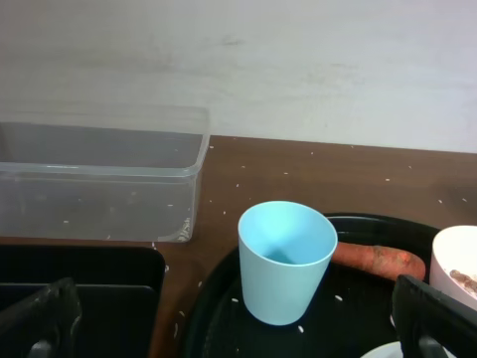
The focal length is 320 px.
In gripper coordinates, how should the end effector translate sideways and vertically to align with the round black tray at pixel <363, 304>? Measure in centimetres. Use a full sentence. To center the round black tray at pixel <363, 304> on the tool axis, the gripper moves 11.5 centimetres right and 16.2 centimetres down.
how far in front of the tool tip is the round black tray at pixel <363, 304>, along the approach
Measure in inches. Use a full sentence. Moving straight along its axis, the tool tip reaches the level of the round black tray at pixel <363, 304> after 5.7 inches.
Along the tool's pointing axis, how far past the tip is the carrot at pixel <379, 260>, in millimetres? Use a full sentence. The forward distance from the fingertips along the approach axis to the carrot at pixel <379, 260> is 175 millimetres.
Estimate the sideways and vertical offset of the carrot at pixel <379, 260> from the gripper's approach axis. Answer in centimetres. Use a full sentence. In the tool frame, pointing the fingers straight at the carrot at pixel <379, 260> calls for a shift of 13.7 centimetres right and 13.5 centimetres down.
